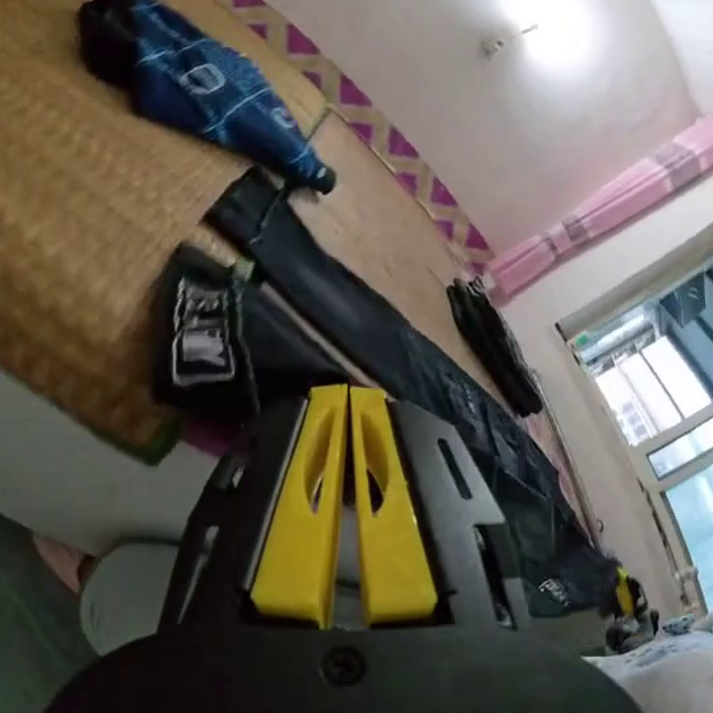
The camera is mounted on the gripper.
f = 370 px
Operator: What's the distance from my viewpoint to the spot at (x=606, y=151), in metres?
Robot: 2.3 meters
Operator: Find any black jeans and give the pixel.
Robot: (x=403, y=359)
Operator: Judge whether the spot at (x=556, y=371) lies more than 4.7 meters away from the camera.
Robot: No
